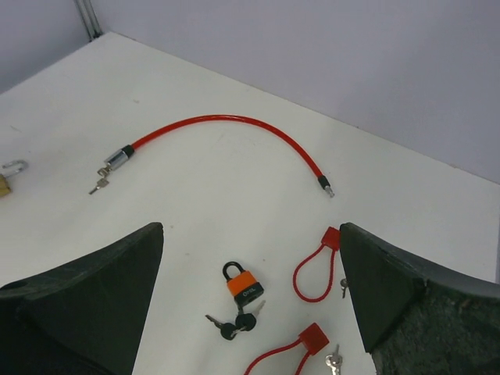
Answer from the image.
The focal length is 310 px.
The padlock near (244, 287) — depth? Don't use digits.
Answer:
Forty-seven centimetres
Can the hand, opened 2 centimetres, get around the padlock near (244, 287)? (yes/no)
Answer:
No
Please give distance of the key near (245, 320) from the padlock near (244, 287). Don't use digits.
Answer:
Five centimetres
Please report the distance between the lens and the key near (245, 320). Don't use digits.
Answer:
Forty-five centimetres
